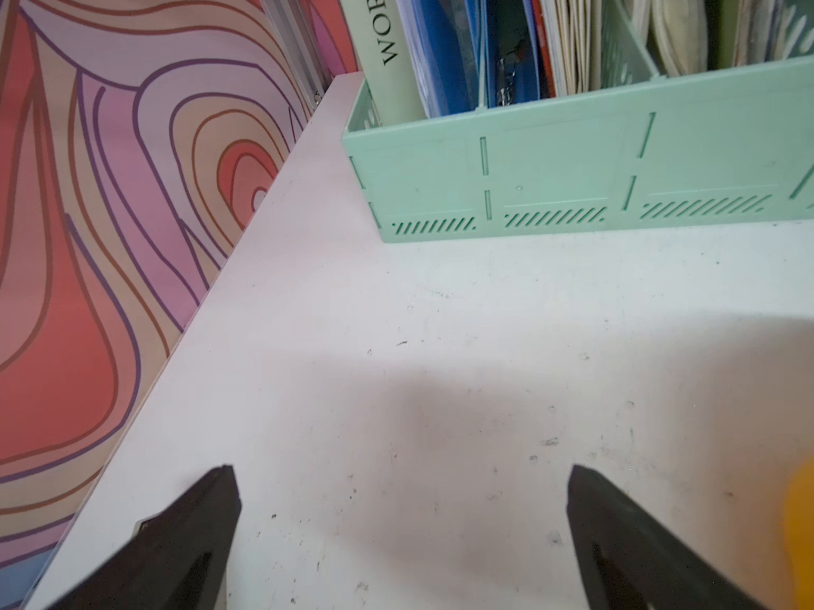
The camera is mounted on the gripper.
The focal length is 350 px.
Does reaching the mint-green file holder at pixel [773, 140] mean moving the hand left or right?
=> Right
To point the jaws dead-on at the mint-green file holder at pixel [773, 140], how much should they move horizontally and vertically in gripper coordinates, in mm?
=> 179 mm right, then 72 mm up
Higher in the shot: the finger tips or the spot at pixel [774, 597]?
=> The finger tips
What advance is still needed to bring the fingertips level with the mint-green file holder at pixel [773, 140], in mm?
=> 117 mm
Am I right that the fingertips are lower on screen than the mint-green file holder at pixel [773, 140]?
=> Yes
